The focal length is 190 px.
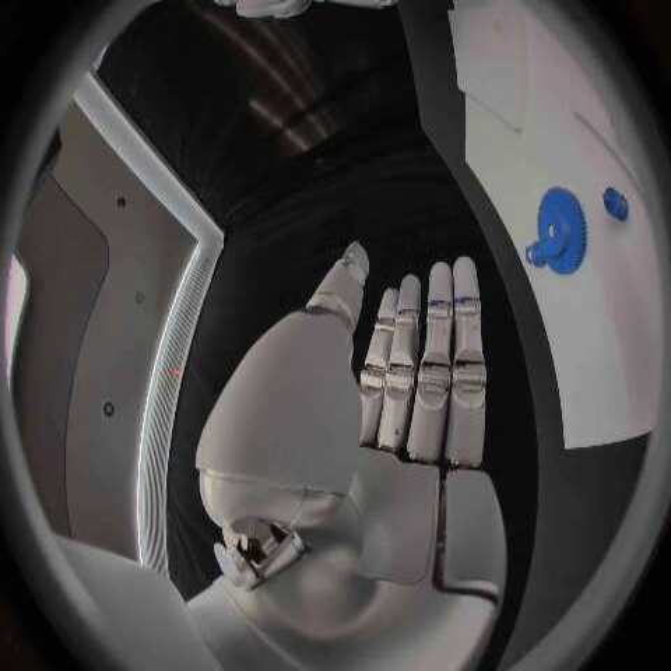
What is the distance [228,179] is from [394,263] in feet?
4.091

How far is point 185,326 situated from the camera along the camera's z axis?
1086 mm

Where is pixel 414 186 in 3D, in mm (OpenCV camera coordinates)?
(350, -544, 725)

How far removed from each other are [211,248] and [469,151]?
1.647 meters

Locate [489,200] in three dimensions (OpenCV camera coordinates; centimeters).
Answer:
(24.0, -17.1, 21.3)

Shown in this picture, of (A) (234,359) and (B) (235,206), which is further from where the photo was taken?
(B) (235,206)

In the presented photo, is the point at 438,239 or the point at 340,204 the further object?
the point at 340,204

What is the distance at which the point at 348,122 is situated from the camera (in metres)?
0.783

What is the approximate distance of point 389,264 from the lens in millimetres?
675

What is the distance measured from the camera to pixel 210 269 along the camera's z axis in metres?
1.250

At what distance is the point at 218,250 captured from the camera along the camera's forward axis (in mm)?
1309

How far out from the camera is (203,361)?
0.998m

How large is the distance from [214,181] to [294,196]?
2.089 feet

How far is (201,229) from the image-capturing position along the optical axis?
3.974 feet

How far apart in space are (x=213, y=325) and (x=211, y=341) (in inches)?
3.76

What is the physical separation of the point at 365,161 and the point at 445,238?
640mm

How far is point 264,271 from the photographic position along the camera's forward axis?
3.187 feet

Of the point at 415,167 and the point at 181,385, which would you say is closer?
the point at 415,167

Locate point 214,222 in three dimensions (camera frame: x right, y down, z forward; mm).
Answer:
(-1043, -766, 1305)

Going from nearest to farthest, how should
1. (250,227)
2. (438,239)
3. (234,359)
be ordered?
1. (438,239)
2. (234,359)
3. (250,227)

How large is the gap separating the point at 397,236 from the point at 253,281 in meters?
0.771

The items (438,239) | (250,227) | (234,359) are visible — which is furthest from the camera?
(250,227)

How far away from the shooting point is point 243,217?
1.296 metres
